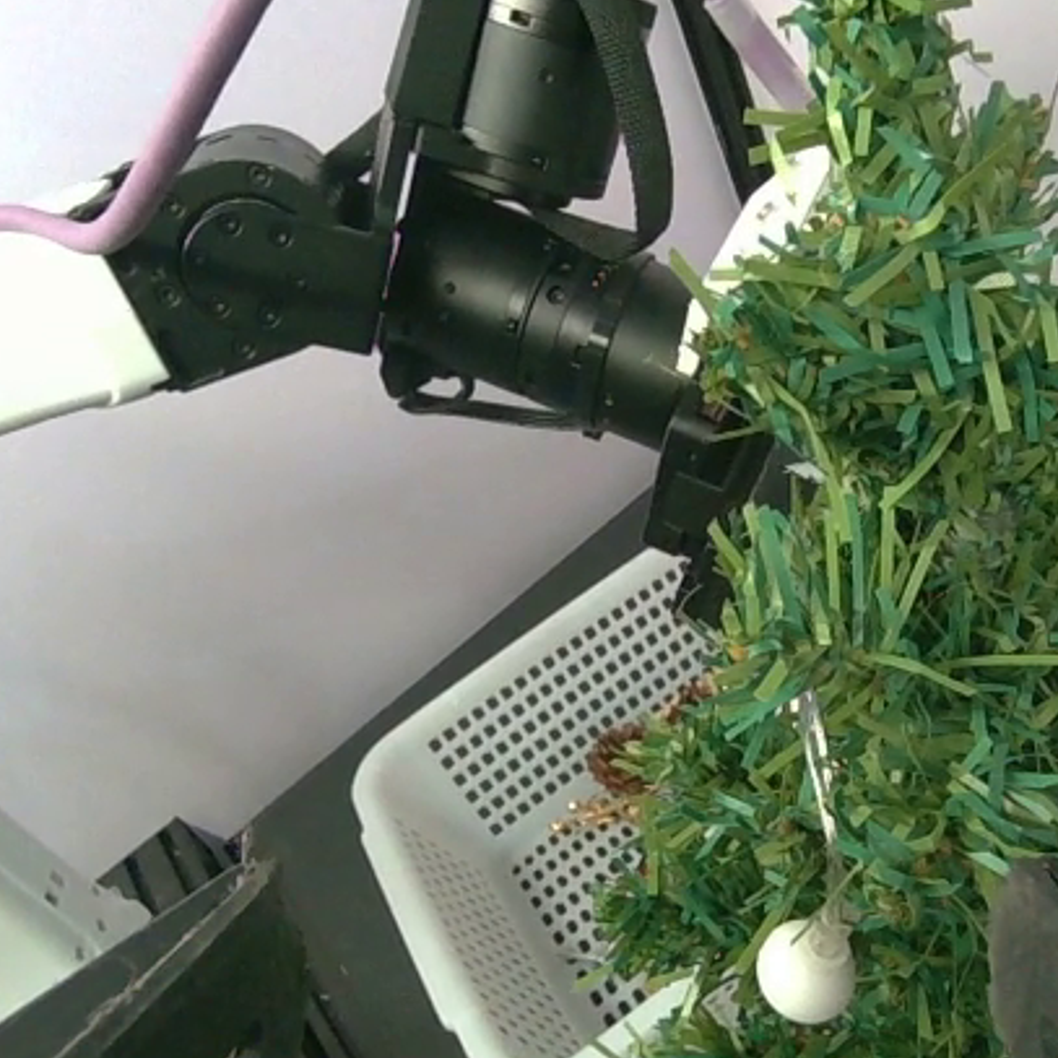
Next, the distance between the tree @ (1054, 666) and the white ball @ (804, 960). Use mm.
59 mm.
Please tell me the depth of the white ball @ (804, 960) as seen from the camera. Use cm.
15.0 cm.
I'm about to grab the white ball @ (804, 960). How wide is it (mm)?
14 mm.
